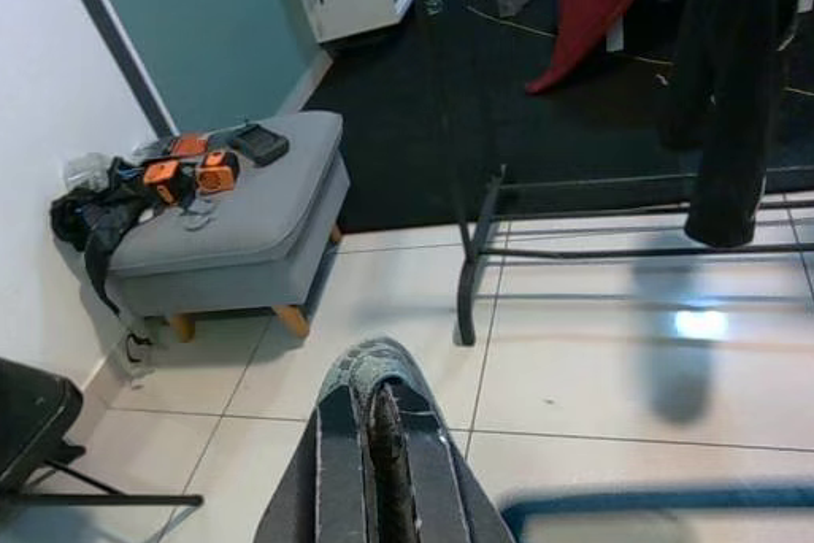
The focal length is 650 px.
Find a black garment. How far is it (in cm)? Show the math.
Pixel: (737, 30)
Opposite edges: (672, 76), (778, 96)
Span in pixels = √((778 − 672)² + (96 − 76)²) = 108 px
Actual span ≈ 14.3 cm
Depth = focal length × actual span ÷ span in pixels = 650 × 14.3 ÷ 108 = 86.1 cm
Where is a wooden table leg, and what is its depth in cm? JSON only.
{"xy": [292, 318], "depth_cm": 137.3}
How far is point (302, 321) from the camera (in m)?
1.397
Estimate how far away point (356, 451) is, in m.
0.080
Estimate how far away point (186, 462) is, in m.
1.266
